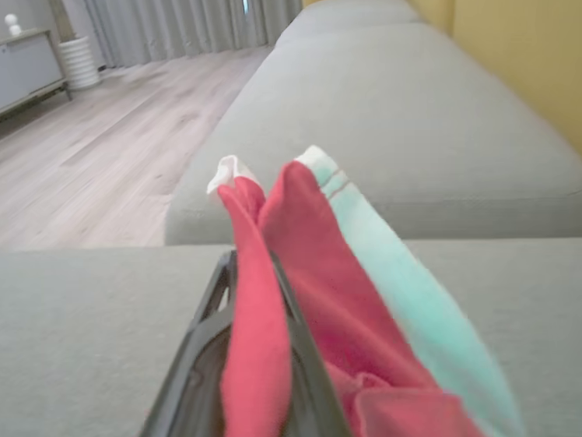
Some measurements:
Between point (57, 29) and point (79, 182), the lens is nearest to point (79, 182).
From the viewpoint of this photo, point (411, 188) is 18 in away.
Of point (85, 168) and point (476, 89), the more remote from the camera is point (85, 168).
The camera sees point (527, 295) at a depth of 11 in.
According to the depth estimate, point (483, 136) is 21 in from the camera.
